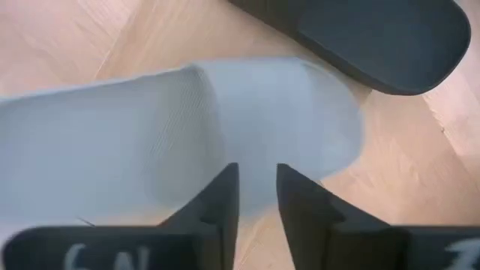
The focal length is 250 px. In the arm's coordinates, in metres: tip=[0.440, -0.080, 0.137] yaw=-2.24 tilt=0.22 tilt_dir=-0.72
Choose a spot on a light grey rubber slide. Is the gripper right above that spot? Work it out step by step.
Light grey rubber slide: pixel (117, 146)
Spot straight below the gripper: (250, 142)
Error right in the image ≈ -0.104 m
Error up in the image ≈ -0.003 m
Image right, in the arm's axes = (cos(yaw), sin(yaw)) = (cos(-2.24), sin(-2.24)) = (-0.620, -0.784)
Image up, in the arm's axes = (-sin(yaw), cos(yaw)) = (0.784, -0.620)
Move = error right × image right + error up × image up = -0.104 × (-0.620, -0.784) + (-0.003) × (0.784, -0.620) = (0.062, 0.083) m
Goal = tip + move = (0.440, -0.080) + (0.062, 0.083) = (0.502, 0.003) m
Length of the move = √(0.062² + 0.083²) = 0.104 m
Lined up (within 0.02 m)? 0.104 ≥ 0.02, so no
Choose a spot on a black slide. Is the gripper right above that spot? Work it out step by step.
Black slide: pixel (394, 42)
Spot straight below the gripper: (250, 142)
Error right in the image ≈ 0.093 m
Error up in the image ≈ 0.072 m
Image right, in the arm's axes = (cos(yaw), sin(yaw)) = (cos(-2.24), sin(-2.24)) = (-0.620, -0.784)
Image up, in the arm's axes = (-sin(yaw), cos(yaw)) = (0.784, -0.620)
Move = error right × image right + error up × image up = 0.093 × (-0.620, -0.784) + 0.072 × (0.784, -0.620) = (-0.001, -0.118) m
Goal = tip + move = (0.440, -0.080) + (-0.001, -0.118) = (0.439, -0.198) m
Length of the move = √((-0.001)² + (-0.118)²) = 0.118 m
Lined up (within 0.02 m)? 0.118 ≥ 0.02, so no
